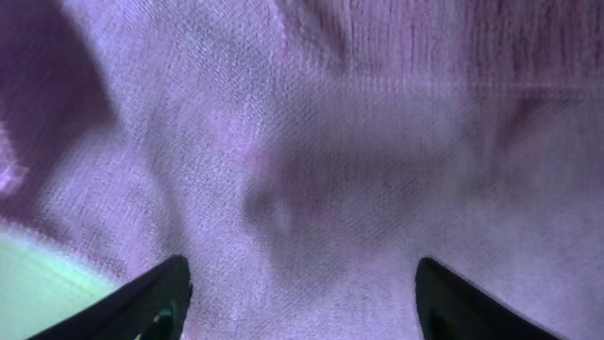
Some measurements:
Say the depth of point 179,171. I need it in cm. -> 12.2cm
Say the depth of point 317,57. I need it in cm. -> 11.0cm
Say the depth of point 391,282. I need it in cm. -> 13.6cm
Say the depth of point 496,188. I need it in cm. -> 12.8cm
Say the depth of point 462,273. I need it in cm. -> 13.8cm
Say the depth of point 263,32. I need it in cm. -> 10.7cm
